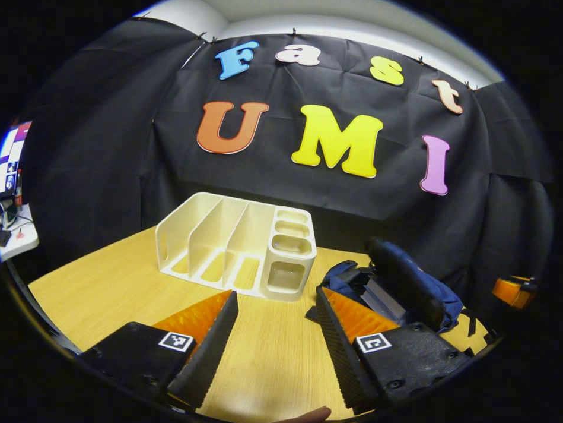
Operator: distance the spot at pixel <397, 160> and the spot at pixel <232, 200>
A. 1.392 m
B. 0.668 m
Robot: B
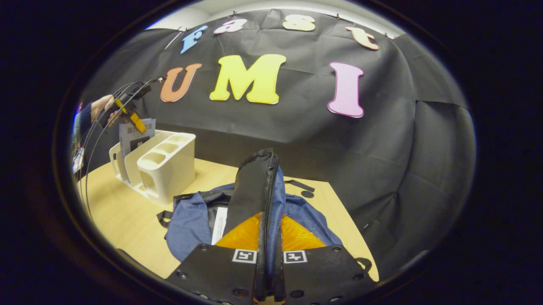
Operator: distance the spot at pixel <237, 148> and the spot at pixel <176, 91>
A. 0.910 m
B. 0.586 m
Robot: B
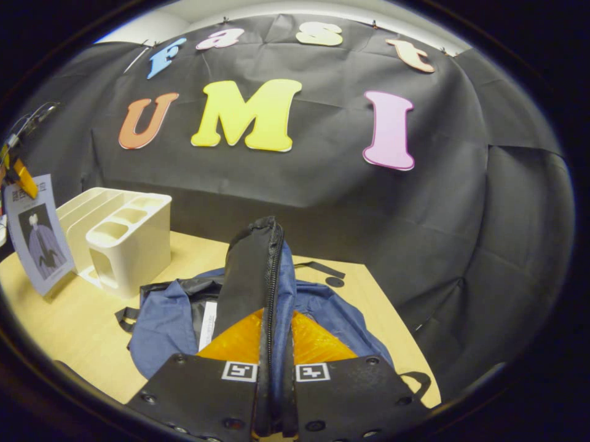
Operator: distance the spot at pixel <339, 190> and the spot at pixel <373, 313>
A. 0.392 m
B. 0.728 m
C. 0.211 m
Robot: A
